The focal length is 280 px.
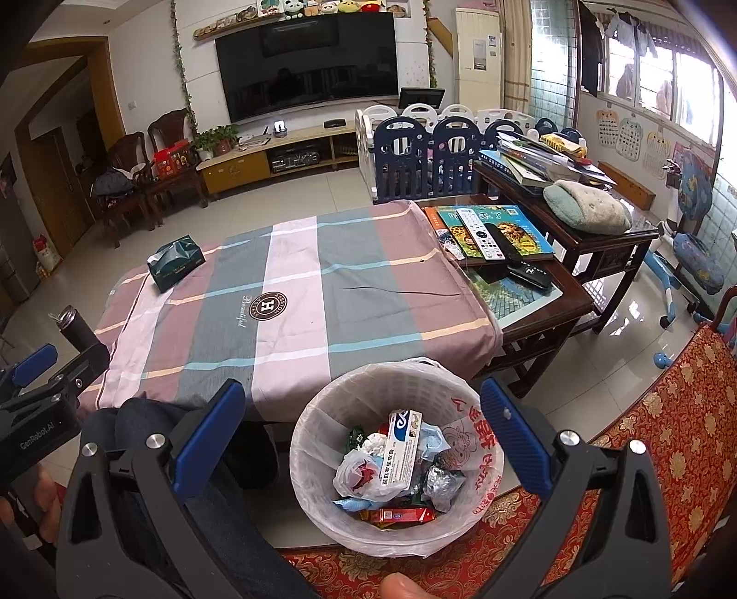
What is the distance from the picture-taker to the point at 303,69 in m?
1.968

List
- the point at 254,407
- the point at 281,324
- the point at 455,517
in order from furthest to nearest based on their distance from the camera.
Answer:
1. the point at 281,324
2. the point at 254,407
3. the point at 455,517

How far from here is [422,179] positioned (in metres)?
1.755

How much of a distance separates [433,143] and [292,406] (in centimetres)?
172.0

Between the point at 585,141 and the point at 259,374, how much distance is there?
2692 millimetres

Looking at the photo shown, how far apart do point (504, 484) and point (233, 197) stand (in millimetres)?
2768

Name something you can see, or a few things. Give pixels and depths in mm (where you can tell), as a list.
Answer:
- white lined trash bin (323,415): 391 mm
- toothpaste box (401,449): 397 mm
- red packet (406,515): 341 mm
- green plush cushion (585,204): 488 mm
- dark wooden side table (599,239): 517 mm
- red patterned sofa cover (668,415)

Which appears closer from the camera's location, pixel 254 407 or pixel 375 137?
pixel 254 407

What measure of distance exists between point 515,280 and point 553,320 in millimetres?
124

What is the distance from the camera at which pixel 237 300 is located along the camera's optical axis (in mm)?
574

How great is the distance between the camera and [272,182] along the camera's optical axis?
241.5 centimetres

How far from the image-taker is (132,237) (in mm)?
2154

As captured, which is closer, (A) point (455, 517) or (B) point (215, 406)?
(B) point (215, 406)

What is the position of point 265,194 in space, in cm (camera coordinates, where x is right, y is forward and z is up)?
(-87.0, 224.4, 91.2)

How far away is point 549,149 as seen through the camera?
615mm

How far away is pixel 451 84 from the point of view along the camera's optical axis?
2311 millimetres

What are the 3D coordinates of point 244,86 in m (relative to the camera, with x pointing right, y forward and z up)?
(-1.142, 1.939, 2.011)

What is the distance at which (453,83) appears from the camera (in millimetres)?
2304
